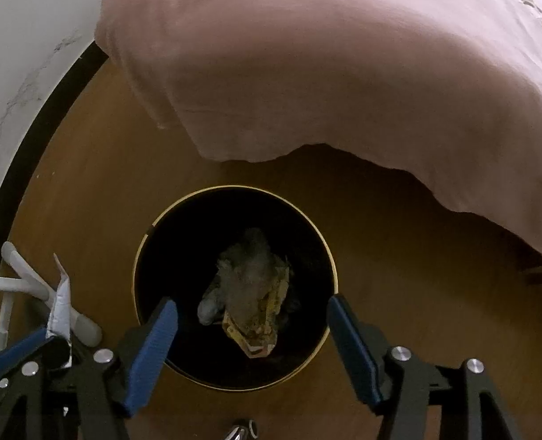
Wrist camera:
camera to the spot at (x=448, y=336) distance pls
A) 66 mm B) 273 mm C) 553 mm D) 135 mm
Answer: B
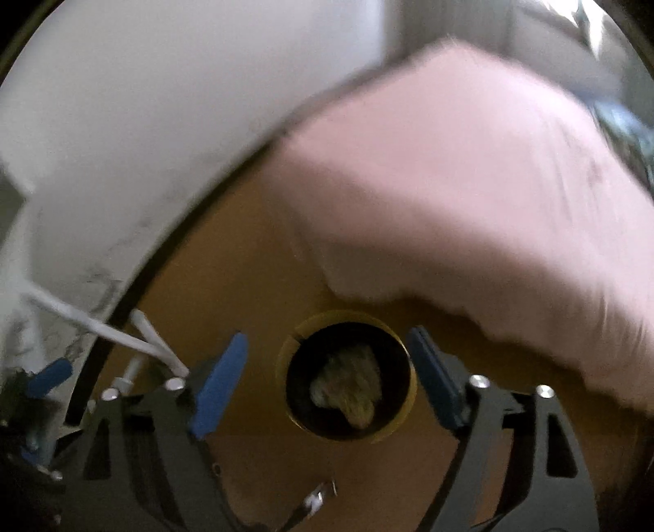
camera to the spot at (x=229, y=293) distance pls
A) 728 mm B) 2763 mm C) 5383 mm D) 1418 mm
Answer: A
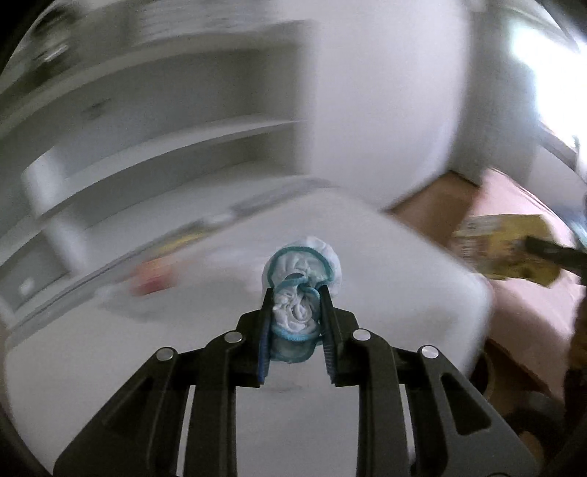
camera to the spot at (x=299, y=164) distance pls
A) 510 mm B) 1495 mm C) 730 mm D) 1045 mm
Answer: A
